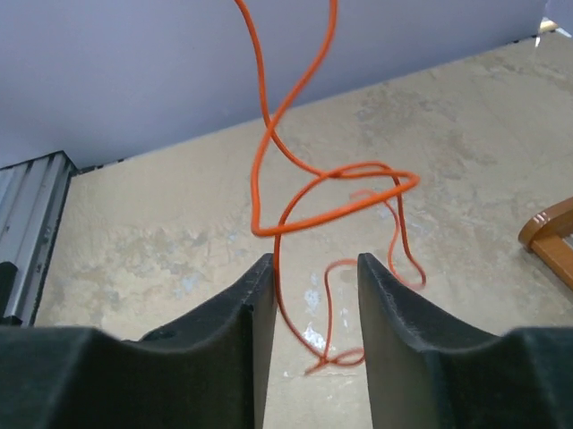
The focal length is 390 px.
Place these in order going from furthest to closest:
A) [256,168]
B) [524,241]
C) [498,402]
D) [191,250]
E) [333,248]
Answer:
1. [256,168]
2. [191,250]
3. [333,248]
4. [524,241]
5. [498,402]

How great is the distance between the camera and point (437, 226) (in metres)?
0.348

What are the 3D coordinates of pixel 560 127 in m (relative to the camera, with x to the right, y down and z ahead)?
(0.298, -0.095, 0.396)

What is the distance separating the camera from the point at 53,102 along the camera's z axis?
520 millimetres

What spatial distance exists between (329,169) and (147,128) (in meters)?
0.287

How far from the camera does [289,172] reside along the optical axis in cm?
44.6

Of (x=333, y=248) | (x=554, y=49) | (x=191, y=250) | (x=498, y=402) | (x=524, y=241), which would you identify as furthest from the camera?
(x=554, y=49)

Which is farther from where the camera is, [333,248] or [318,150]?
[318,150]

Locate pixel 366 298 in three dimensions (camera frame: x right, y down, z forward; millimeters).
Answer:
(24, 25, 115)

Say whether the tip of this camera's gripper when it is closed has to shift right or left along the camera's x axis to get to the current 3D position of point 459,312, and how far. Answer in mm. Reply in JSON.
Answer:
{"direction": "right", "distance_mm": 123}

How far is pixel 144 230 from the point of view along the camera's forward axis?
438 millimetres

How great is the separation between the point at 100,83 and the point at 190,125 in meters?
0.120

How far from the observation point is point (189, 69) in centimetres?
52.1

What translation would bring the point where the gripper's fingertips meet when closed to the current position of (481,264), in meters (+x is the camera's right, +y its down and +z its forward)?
(0.152, 0.025, 0.164)

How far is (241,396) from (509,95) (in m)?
0.499

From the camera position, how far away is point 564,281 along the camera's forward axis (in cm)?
27.1

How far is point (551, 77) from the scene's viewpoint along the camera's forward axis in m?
0.457

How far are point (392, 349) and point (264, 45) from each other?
50.9cm

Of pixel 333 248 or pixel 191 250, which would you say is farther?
pixel 191 250

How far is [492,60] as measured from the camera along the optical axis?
50.8 cm

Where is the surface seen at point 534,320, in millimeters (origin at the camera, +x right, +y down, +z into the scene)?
(185, 79, 272)

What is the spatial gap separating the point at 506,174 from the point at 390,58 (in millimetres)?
276

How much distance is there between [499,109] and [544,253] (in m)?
0.225

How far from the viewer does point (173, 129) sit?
0.574 m

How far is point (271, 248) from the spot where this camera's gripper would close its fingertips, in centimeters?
23.1

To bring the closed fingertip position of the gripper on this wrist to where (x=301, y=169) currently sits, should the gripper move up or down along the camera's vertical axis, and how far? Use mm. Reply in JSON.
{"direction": "up", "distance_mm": 69}

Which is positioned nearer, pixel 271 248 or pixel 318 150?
pixel 271 248
